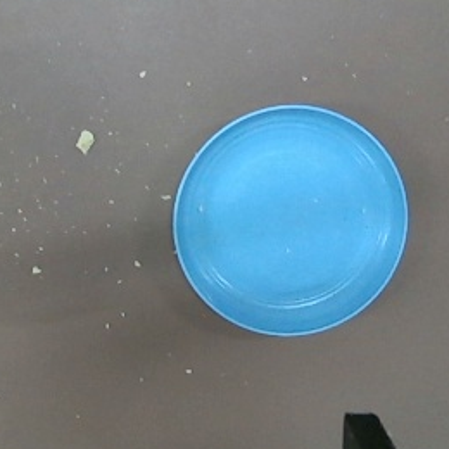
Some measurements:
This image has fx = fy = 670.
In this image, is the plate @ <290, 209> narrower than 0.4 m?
yep

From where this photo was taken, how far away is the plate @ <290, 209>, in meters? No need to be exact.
about 0.58 m

